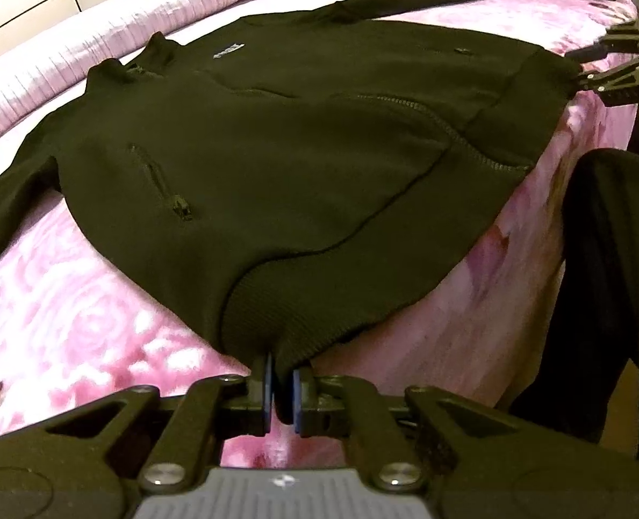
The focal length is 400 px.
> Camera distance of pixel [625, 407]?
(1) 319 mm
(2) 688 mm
(2) 688 mm
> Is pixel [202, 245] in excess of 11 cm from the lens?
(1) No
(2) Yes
(2) Yes
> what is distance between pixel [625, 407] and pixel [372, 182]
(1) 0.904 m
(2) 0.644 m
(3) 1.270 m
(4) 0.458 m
(1) 0.904 m
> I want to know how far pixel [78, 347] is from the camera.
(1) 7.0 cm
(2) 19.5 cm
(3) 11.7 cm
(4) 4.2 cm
(2) 19.5 cm
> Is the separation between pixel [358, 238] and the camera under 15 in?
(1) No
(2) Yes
(2) Yes
